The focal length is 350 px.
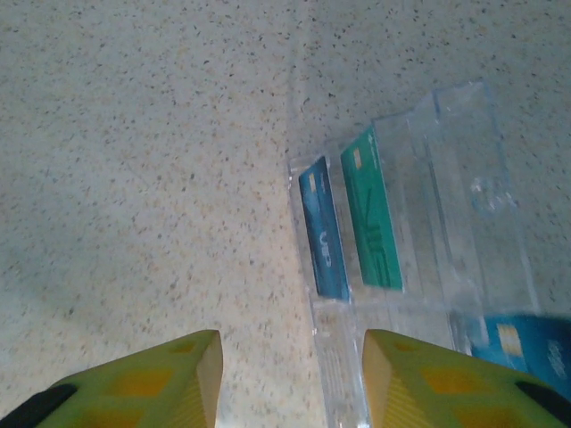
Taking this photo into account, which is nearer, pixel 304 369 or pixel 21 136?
pixel 304 369

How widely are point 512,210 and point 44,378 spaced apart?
368mm

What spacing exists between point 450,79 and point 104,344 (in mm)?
324

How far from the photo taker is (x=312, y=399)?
24.3 cm

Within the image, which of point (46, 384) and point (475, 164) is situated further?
point (46, 384)

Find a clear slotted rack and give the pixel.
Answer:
(464, 160)

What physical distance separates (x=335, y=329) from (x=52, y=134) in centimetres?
27.5

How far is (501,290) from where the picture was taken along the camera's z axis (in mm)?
234

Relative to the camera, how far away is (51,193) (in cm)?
28.1

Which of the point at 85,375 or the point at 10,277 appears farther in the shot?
the point at 10,277

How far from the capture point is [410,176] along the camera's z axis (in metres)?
0.25

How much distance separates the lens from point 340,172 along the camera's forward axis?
25.4 cm

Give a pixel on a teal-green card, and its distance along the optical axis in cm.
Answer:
(374, 224), 19.3 cm

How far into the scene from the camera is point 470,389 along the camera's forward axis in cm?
6.6

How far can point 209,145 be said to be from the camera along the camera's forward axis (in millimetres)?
268

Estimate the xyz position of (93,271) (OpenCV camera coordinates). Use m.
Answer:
(-0.151, 0.042, 0.271)

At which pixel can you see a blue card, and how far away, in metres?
(323, 227), 0.220 metres

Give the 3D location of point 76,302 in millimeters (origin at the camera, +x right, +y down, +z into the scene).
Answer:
(-164, 67, 270)

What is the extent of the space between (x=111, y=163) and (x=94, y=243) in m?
0.07

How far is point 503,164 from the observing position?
24.1cm
